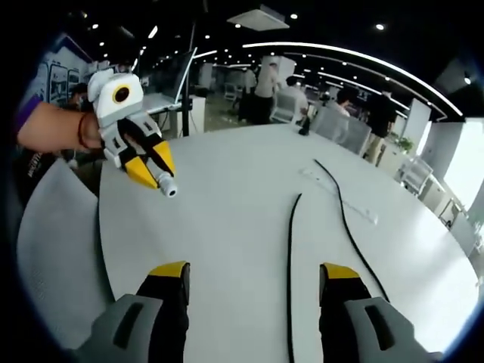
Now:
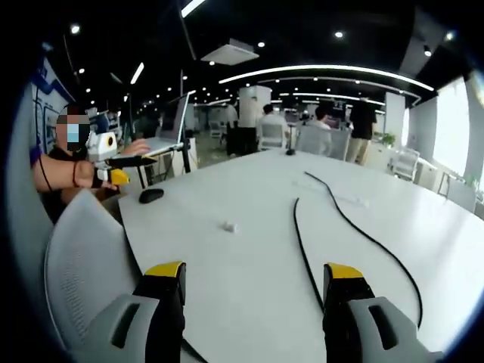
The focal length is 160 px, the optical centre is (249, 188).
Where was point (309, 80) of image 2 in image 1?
[338, 63]
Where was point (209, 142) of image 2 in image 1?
[221, 104]
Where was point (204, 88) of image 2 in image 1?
[226, 50]
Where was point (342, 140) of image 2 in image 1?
[360, 132]
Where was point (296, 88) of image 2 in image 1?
[321, 68]
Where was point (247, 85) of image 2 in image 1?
[272, 54]
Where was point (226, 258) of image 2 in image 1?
[194, 264]
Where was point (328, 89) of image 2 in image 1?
[355, 77]
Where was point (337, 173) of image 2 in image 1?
[350, 170]
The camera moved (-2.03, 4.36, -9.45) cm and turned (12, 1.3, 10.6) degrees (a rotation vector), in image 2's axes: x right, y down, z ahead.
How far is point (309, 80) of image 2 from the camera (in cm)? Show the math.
Same point in image 1: (338, 63)
Lens distortion: too large to triangulate
Estimated depth ≈ 415.1 cm
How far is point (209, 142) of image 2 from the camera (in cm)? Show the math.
Same point in image 1: (221, 104)
Lens distortion: too large to triangulate
Estimated depth ≈ 458.6 cm
